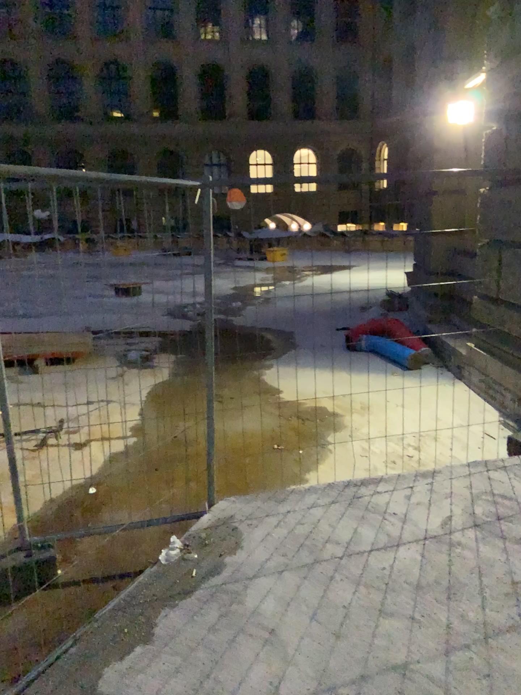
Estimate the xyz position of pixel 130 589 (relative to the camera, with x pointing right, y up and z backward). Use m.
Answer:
(-0.55, -1.06, -2.46)

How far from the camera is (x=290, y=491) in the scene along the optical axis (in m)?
3.21

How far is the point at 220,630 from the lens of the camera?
220 centimetres

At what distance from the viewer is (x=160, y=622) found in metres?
2.26

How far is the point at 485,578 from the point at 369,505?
744mm

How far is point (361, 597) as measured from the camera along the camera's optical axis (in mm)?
2318

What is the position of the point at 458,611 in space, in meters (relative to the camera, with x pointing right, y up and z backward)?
(0.76, -1.03, -2.20)

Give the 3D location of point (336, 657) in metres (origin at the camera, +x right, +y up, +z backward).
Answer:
(0.27, -1.12, -2.05)

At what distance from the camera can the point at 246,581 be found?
2.46 metres

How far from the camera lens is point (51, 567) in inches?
113

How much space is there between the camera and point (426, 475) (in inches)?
129

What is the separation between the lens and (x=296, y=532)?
280 cm

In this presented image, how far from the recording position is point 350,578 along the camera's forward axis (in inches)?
96.0

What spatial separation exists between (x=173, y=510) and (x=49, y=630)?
82 cm
